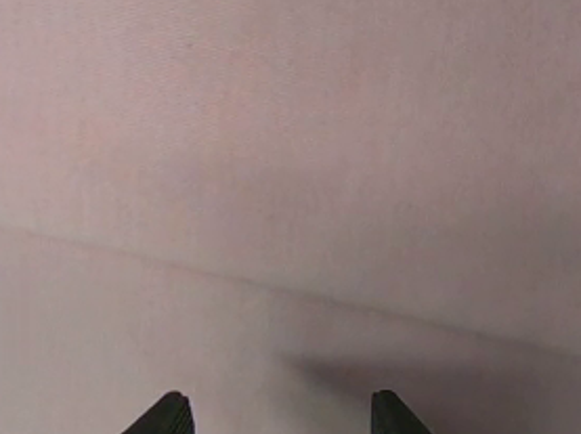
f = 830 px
- At what distance from the camera does the point at (282, 36) appear?
- In this image, the depth of the point at (282, 36) is roughly 14.8 centimetres.
- How far off is the point at (261, 107) from the point at (282, 36)?
- As the crow flies, the point at (282, 36) to the point at (261, 107) is 1.3 centimetres.
- Is it more than 10 centimetres from the camera to the point at (311, 281)? (Y/N)
- Y
- What's the range from the camera to the point at (173, 221)?
- In this image, the depth of the point at (173, 221) is roughly 16.9 centimetres.
- Based on this photo, what's the distance between the point at (540, 307) and the point at (311, 281)?
- The real-world distance between the point at (540, 307) and the point at (311, 281) is approximately 4.3 centimetres.
- Compared with the point at (261, 107), is the point at (183, 359) farther from the camera? (Y/N)
- Y
